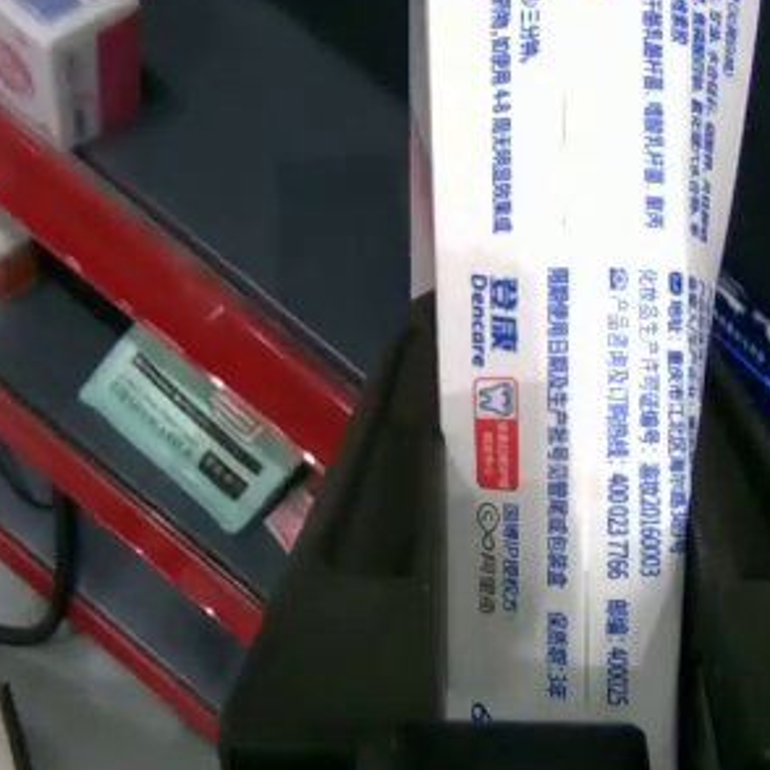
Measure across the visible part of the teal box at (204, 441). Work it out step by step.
Physical size ≈ 17.7 cm
Edges: (107, 359), (273, 500)
Size in pixels = √((273 - 107)² + (500 - 359)²) = 218 px
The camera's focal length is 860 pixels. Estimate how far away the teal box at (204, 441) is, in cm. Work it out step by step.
Depth = focal length · physical size / size in pixels = 860 · 17.7 / 218 = 69.8 cm
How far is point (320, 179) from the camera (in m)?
0.387
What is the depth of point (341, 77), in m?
0.419
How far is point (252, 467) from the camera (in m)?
0.706
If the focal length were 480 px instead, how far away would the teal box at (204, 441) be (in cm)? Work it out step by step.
Depth = focal length · physical size / size in pixels = 480 · 17.7 / 218 = 39.0 cm
